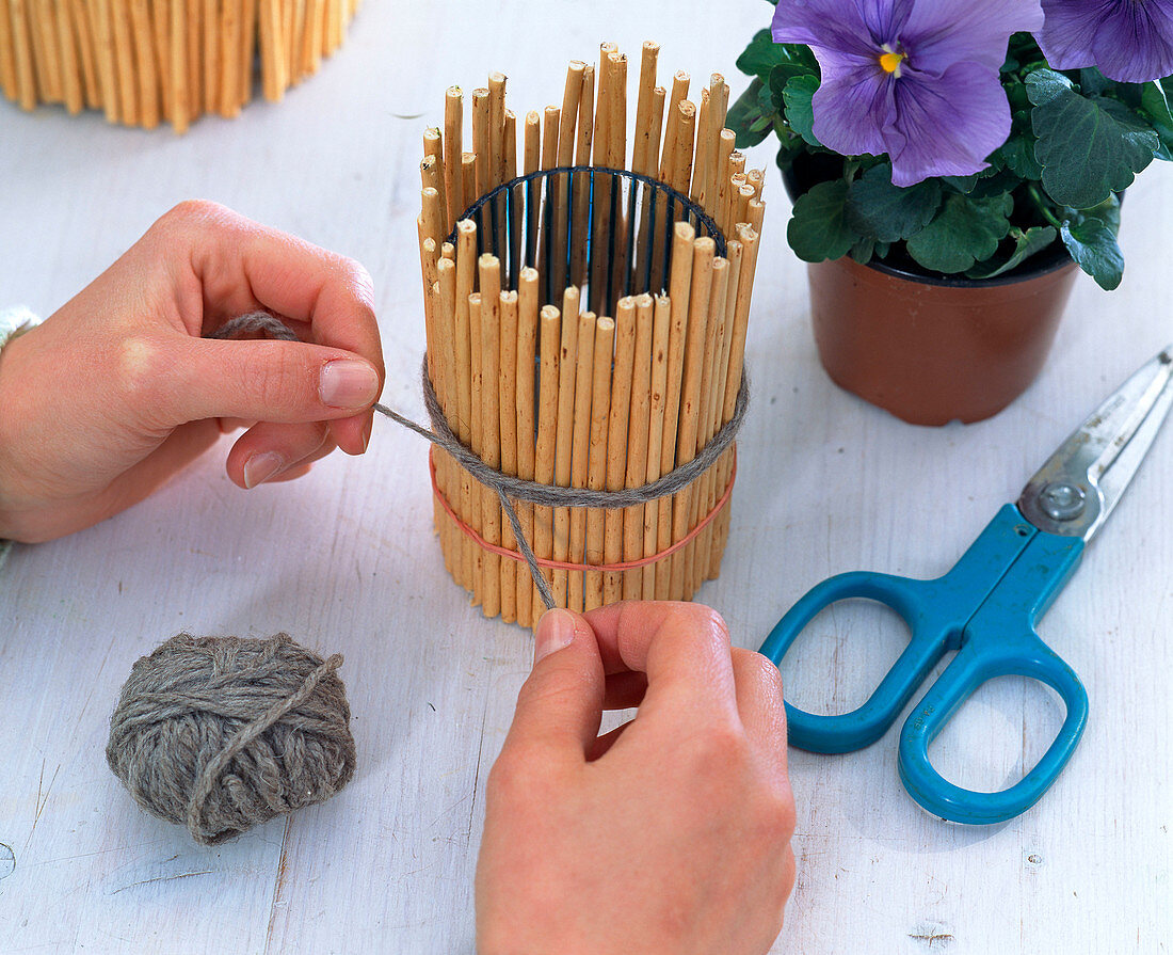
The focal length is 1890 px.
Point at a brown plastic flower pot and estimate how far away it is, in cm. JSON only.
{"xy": [935, 337], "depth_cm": 57.0}
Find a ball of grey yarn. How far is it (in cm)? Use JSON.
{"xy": [230, 732], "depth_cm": 48.4}
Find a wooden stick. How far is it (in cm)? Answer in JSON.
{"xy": [466, 399], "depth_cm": 50.1}
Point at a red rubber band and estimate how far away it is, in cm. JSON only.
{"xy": [581, 567], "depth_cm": 52.4}
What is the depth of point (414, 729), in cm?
53.0
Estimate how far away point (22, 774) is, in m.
0.517
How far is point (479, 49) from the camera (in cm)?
73.2
